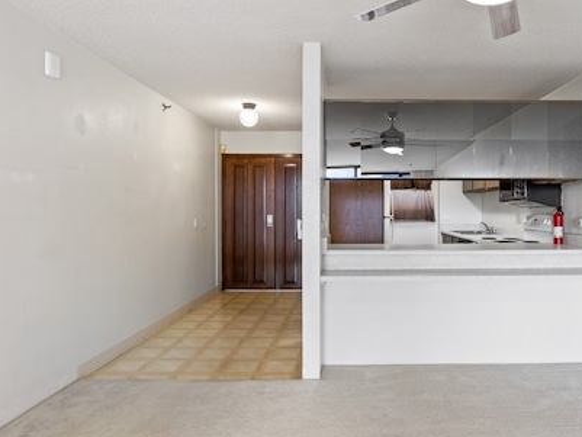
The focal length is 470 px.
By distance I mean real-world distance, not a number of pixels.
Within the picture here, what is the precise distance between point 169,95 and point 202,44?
1752mm

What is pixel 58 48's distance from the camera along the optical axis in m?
3.41

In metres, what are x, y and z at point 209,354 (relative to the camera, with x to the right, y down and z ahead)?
(-0.68, 1.18, 4.19)

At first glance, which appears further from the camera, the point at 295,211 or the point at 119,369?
the point at 295,211

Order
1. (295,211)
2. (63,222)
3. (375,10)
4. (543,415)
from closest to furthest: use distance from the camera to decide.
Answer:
(375,10) → (543,415) → (63,222) → (295,211)

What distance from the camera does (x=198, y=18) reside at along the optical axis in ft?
9.97

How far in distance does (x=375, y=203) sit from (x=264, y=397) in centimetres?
492

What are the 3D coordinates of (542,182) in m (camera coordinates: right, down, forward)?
(2.43, -0.35, 4.34)

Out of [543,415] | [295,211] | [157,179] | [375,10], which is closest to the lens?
[375,10]

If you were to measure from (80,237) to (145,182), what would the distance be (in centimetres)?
121

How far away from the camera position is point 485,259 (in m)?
3.72

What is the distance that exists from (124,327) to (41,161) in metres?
1.72

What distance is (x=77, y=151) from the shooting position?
3.63 m

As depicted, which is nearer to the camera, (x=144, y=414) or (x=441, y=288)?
(x=144, y=414)

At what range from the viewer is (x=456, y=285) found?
3.68 meters

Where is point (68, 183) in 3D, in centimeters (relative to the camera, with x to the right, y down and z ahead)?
(-154, -24, 353)

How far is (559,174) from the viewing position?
374 centimetres

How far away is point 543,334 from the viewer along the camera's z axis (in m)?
3.63

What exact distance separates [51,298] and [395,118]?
2871 millimetres

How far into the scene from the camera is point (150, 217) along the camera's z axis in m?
4.89

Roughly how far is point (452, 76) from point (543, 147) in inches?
40.6

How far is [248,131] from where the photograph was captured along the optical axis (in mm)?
7270

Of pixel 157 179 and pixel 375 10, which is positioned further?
pixel 157 179
